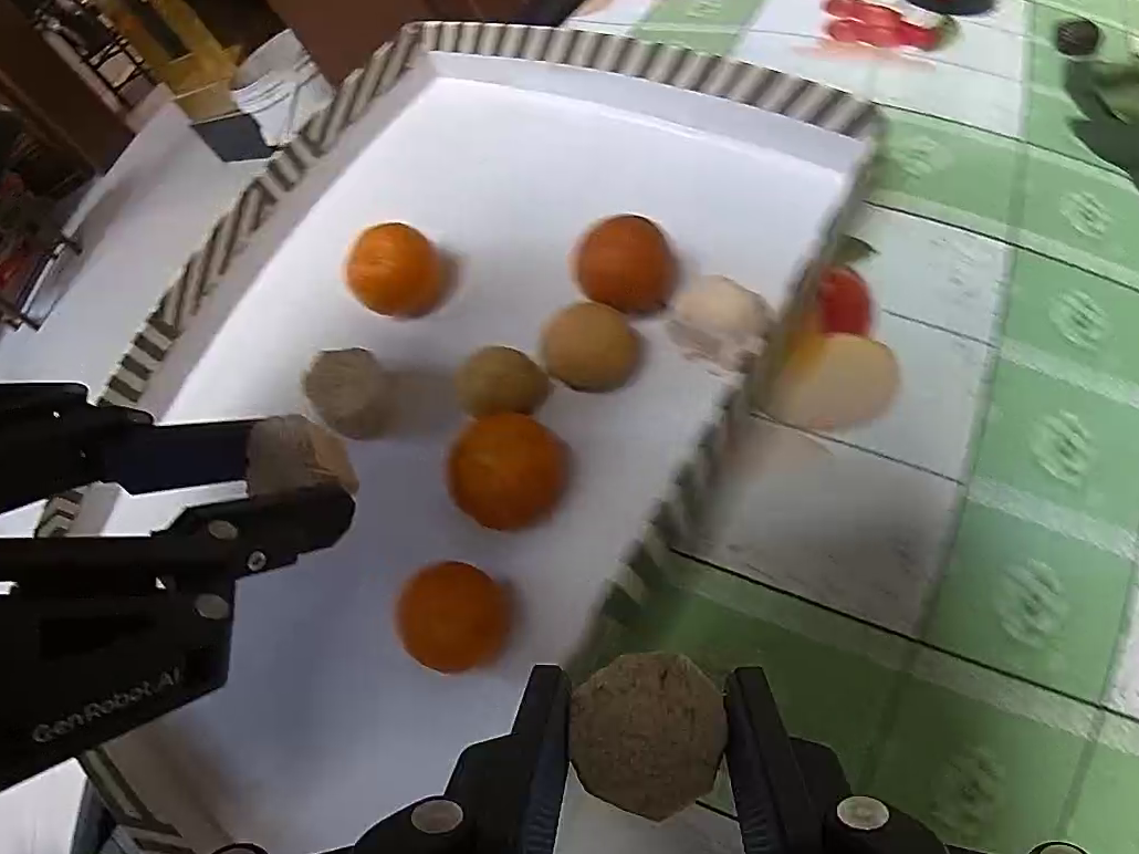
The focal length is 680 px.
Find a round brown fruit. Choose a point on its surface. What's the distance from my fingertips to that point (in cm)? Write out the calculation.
Where the fingertips would meet: at (646, 699), depth ~ 12.9 cm
Round brown fruit: at (622, 267), depth ~ 19.0 cm
Ahead = object depth - fingertip depth = 19.0 - 12.9 = 6.1 cm
Right of the fingertips ~ -0.7 cm
Down from the fingertips ~ -10.8 cm
Straight-line distance = sqrt(ahead**2 + right**2 + down**2) = sqrt(6.1**2 + (-0.7)**2 + (-10.8)**2) = 12.4 cm
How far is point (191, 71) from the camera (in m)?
1.336
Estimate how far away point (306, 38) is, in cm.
110.1
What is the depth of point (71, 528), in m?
0.213
